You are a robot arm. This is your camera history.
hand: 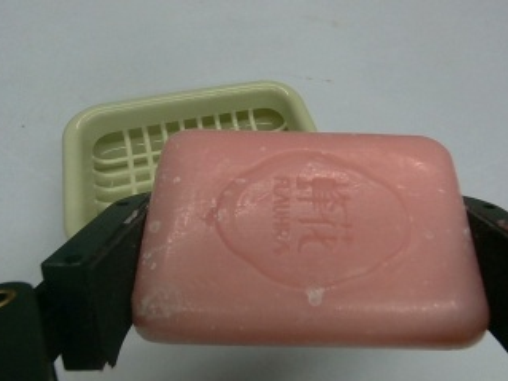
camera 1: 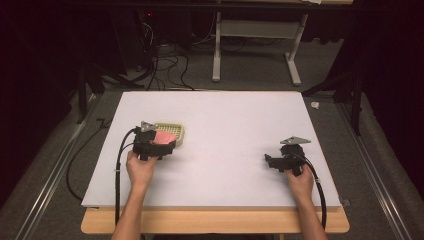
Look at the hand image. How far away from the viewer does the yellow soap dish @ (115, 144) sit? 0.182 m
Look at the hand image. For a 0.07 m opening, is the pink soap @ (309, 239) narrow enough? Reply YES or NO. YES
